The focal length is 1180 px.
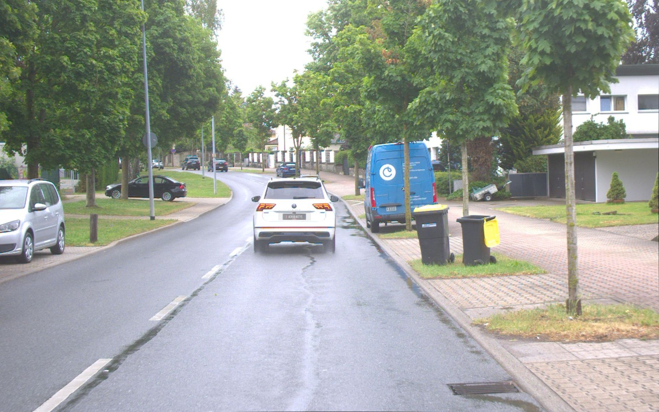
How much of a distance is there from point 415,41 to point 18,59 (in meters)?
15.2

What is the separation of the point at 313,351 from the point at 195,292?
628 centimetres

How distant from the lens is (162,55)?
161 feet

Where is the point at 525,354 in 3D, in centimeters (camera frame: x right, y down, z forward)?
(178, 136, 1058)

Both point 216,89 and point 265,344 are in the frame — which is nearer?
point 265,344

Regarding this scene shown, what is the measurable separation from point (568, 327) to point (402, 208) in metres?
22.4

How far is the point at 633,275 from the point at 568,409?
9945 mm

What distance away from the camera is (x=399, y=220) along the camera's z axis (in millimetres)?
34289

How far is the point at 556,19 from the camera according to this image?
444 inches

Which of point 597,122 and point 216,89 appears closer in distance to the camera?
point 216,89

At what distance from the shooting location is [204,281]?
19.2 metres

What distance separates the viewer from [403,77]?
101 ft

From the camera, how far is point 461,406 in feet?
27.1

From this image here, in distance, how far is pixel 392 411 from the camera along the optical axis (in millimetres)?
8071

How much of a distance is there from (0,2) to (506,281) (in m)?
9.10

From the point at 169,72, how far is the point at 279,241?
2699cm

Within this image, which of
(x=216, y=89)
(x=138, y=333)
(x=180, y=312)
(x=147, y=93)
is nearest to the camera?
(x=138, y=333)

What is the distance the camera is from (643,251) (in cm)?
2219

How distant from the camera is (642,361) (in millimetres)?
9844

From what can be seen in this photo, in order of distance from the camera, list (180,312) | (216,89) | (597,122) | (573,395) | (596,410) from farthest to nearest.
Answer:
(597,122), (216,89), (180,312), (573,395), (596,410)

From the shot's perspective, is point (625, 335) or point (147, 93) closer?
point (625, 335)

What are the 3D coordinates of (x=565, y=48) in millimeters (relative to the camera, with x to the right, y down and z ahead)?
(2287, -1458, 11269)

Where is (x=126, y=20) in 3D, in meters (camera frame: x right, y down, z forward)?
(-7.09, -6.37, 41.50)
